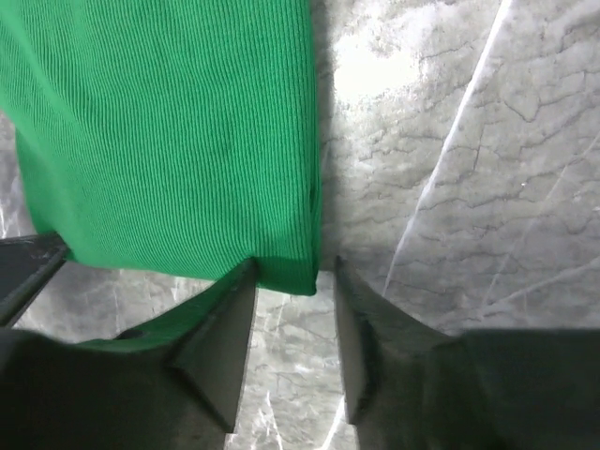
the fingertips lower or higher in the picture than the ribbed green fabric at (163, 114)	lower
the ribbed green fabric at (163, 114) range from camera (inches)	5.7
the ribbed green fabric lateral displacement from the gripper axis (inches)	left: 2.0
